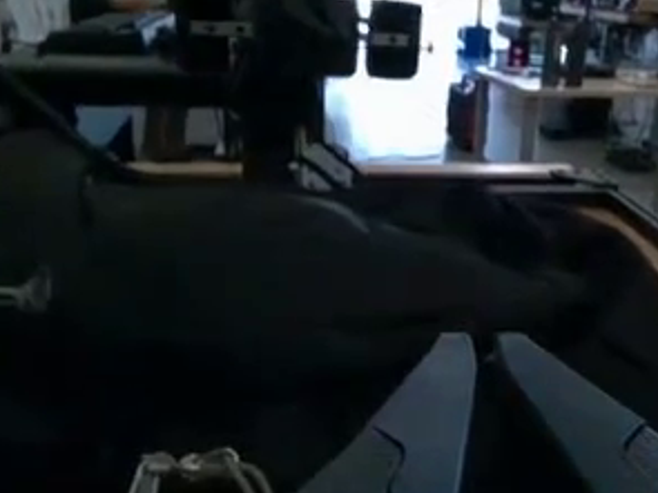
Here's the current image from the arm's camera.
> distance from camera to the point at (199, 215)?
332 mm
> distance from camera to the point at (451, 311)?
315 mm
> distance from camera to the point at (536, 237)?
412 mm
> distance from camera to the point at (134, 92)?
816 mm
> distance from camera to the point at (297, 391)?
293 mm
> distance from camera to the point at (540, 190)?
756 mm
